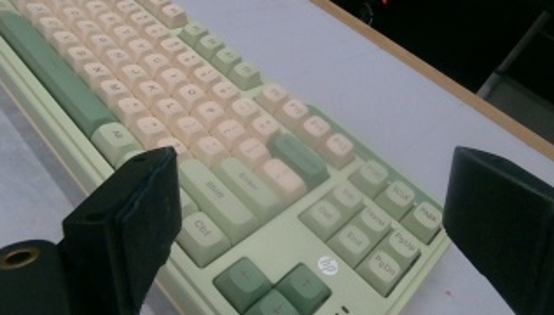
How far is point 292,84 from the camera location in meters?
0.343

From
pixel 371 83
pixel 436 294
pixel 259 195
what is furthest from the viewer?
pixel 371 83

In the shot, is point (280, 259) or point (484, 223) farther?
point (280, 259)

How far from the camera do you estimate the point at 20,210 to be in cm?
18.2

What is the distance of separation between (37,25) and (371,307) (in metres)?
0.262

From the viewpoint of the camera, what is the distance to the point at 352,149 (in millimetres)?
231

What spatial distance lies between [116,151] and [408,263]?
0.156 m

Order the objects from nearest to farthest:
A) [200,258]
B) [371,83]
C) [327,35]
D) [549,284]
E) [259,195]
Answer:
[549,284] → [200,258] → [259,195] → [371,83] → [327,35]

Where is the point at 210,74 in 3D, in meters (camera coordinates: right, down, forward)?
(-0.044, -0.055, 0.251)

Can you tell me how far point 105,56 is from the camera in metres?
0.242

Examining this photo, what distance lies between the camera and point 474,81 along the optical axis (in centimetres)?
159.3

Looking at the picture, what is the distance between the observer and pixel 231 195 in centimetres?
18.8

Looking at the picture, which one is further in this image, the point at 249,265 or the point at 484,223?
the point at 249,265

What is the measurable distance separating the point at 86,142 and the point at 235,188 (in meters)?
0.080

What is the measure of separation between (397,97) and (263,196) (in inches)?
9.79

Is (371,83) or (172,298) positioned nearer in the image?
(172,298)

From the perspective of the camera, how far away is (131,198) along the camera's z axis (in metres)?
0.074

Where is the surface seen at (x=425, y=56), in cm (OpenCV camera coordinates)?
(70.5, -47.7, 179.0)

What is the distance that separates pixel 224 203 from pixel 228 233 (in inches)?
0.58

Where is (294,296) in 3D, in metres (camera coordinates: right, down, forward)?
(0.007, 0.059, 0.161)

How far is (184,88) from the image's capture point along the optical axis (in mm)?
238

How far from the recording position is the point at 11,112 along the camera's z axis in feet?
0.732

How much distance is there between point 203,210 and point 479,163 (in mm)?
129
